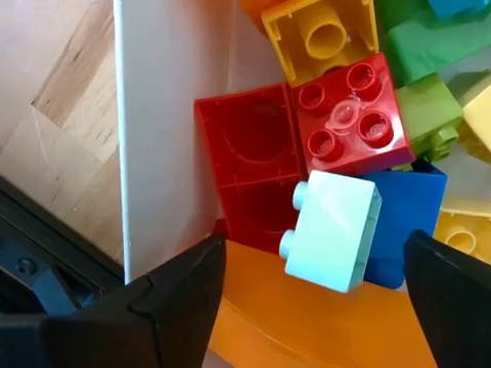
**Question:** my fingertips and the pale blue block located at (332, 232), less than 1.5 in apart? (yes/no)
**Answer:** Yes.

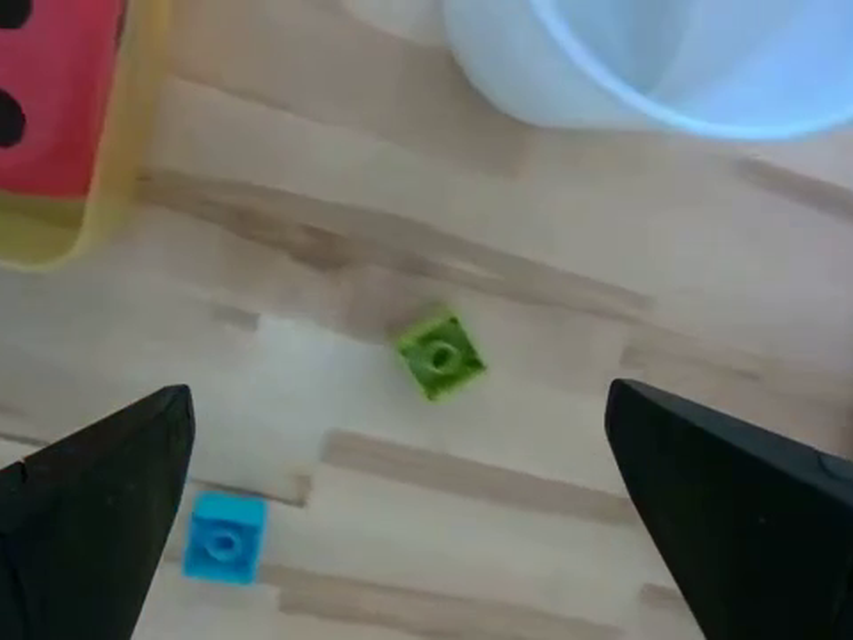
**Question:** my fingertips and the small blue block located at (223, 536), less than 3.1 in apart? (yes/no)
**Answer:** No.

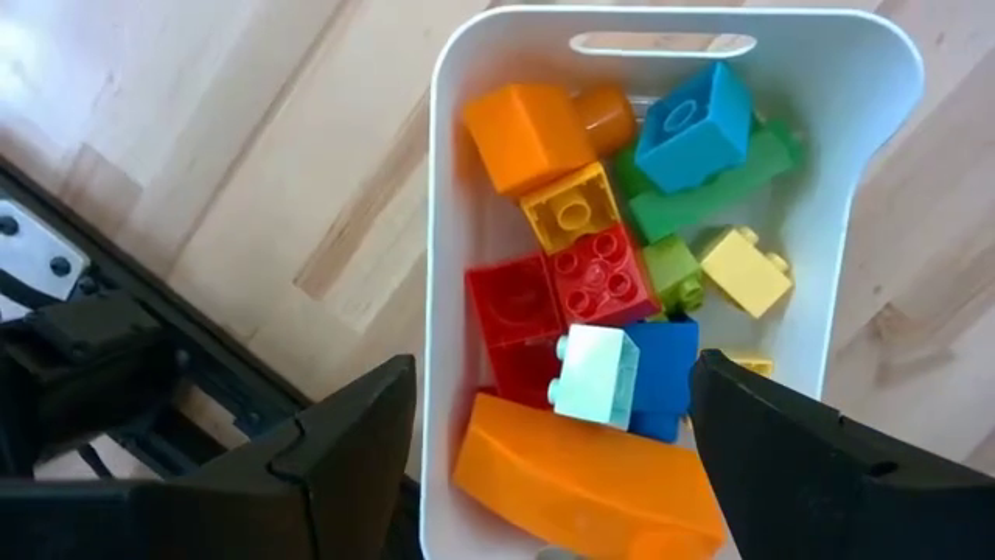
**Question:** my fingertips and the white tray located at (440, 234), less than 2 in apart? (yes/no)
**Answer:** No.

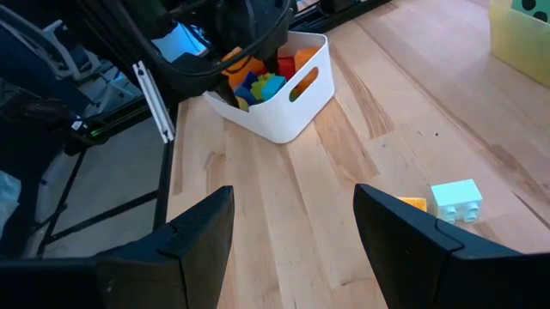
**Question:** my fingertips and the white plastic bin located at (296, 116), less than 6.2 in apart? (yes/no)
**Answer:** No.

